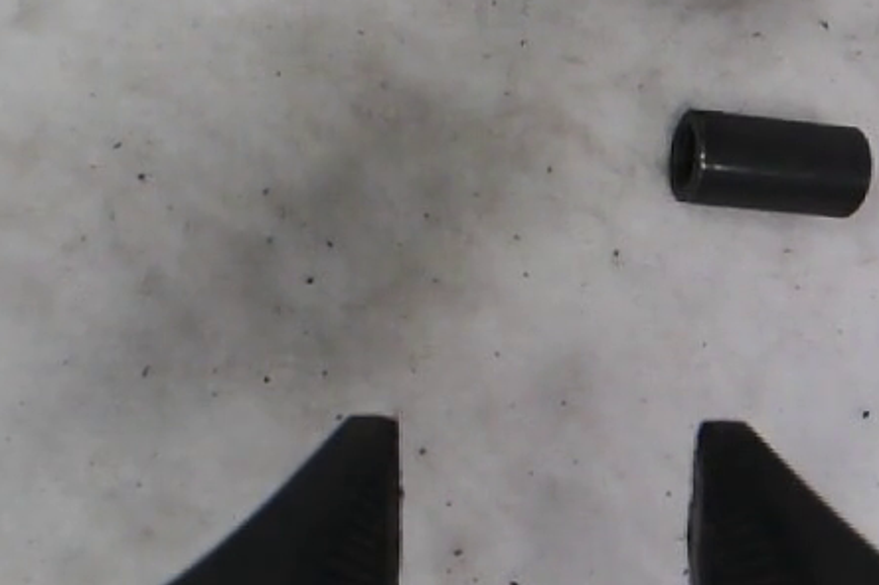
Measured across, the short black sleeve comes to 1.7 cm.
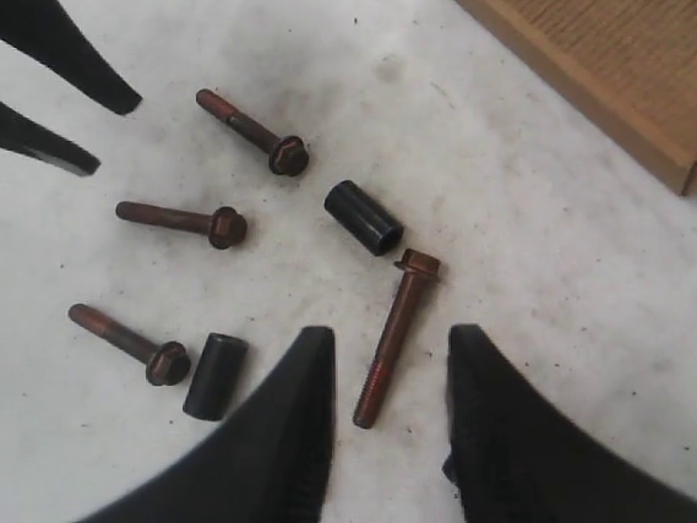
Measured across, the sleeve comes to 1.7 cm.
